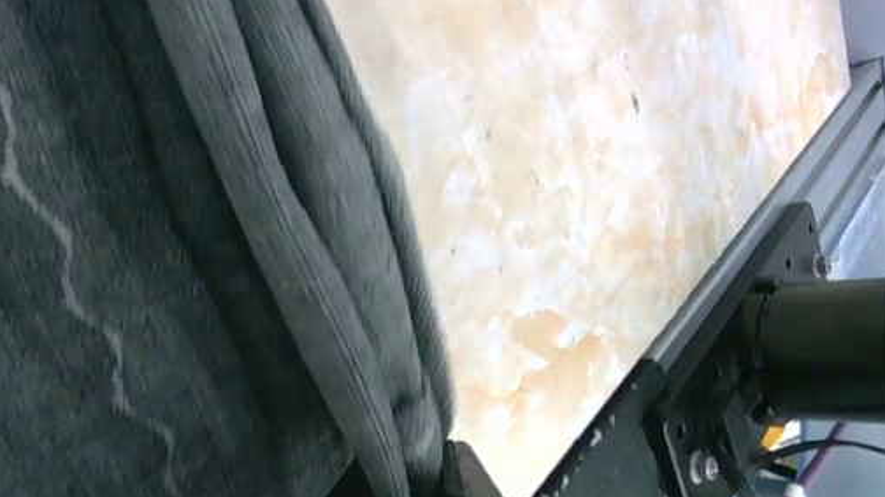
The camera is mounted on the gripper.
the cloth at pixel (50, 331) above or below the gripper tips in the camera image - above
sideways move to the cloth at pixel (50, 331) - 6cm left
